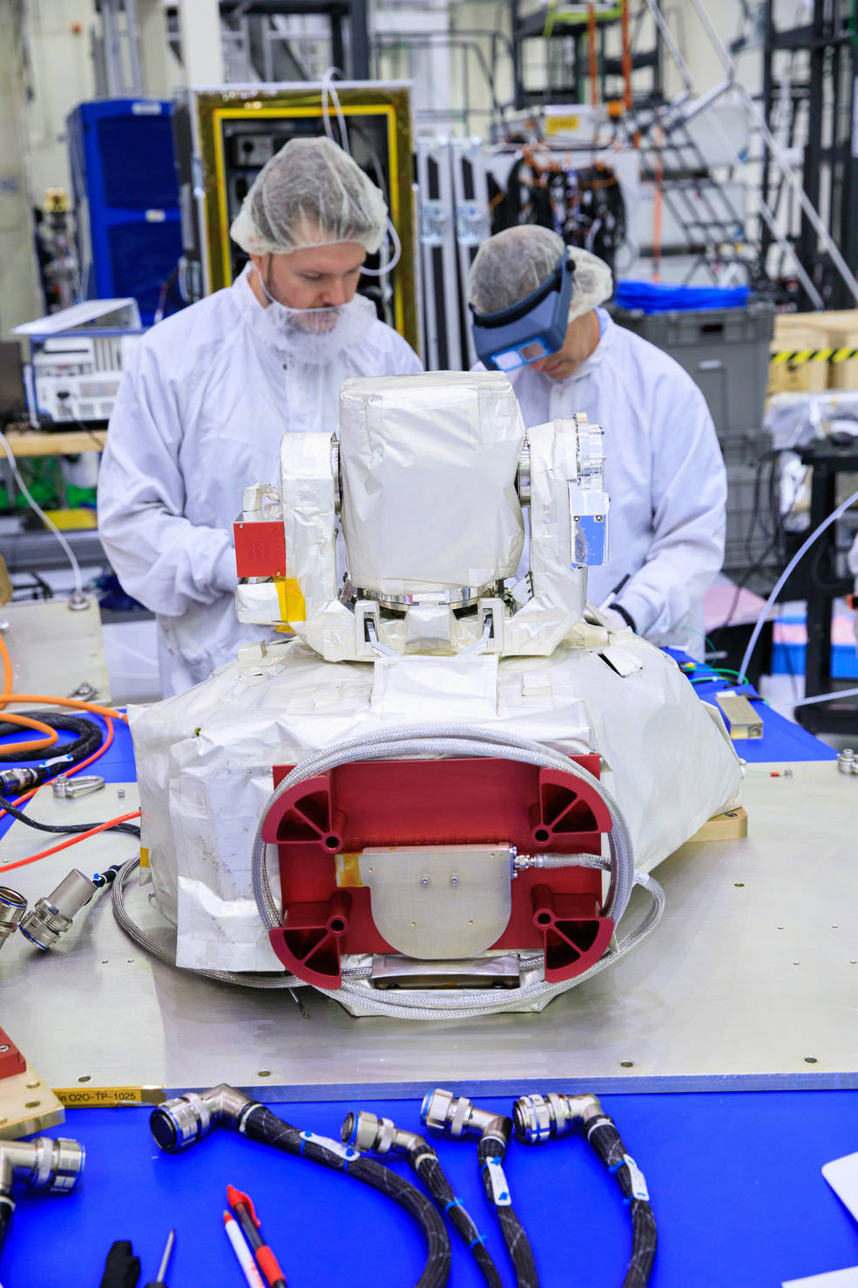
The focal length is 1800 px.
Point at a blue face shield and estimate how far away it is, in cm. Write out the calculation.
Position in the image: (527, 323)
Endpoints: (483, 363), (573, 271)
Apparent size = √((573 - 483)² + (363 - 271)²) = 129 px
Real size ≈ 19.9 cm
Depth = focal length · real size / apparent size = 1800 · 19.9 / 129 = 277.7 cm
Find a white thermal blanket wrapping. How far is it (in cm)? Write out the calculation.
Position in the image: (351, 700)
Endpoints: (145, 797), (706, 710)
Apparent size = √((706 - 145)² + (797 - 710)²) = 568 px
Real size ≈ 57.6 cm
Depth = focal length · real size / apparent size = 1800 · 57.6 / 568 = 182.5 cm
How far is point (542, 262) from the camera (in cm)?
281.6
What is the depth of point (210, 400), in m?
2.839
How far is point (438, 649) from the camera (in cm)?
190.3
